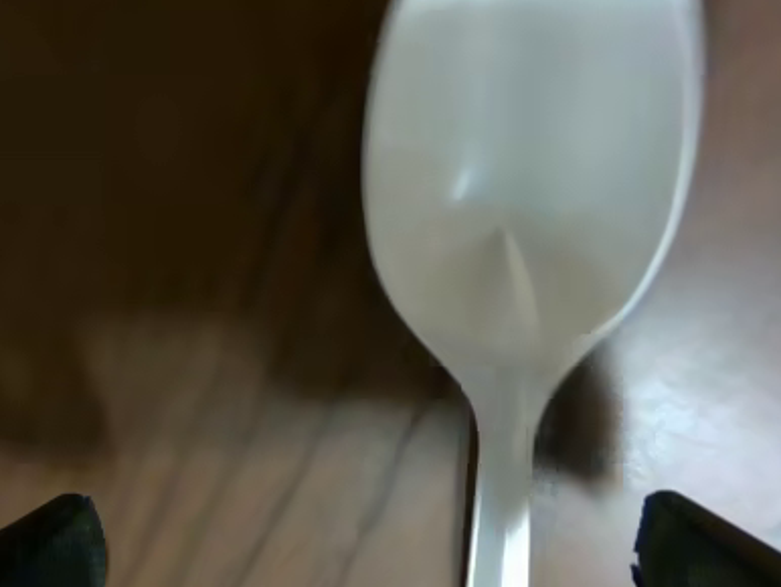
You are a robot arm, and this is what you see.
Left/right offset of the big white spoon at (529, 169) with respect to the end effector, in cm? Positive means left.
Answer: -2.0
